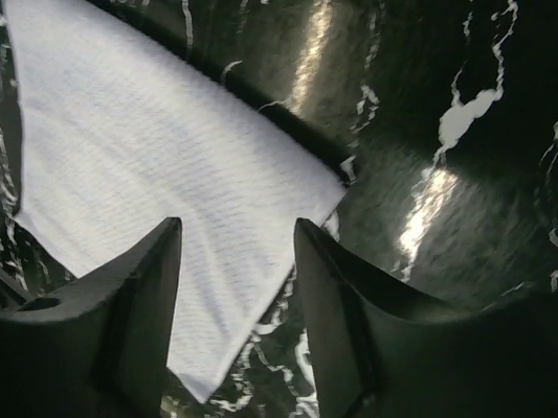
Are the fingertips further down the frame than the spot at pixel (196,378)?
No.
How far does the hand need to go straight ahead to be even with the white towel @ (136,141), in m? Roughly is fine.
~0.10 m.
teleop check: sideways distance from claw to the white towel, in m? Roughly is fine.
Left: 0.07 m.
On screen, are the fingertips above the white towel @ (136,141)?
No.
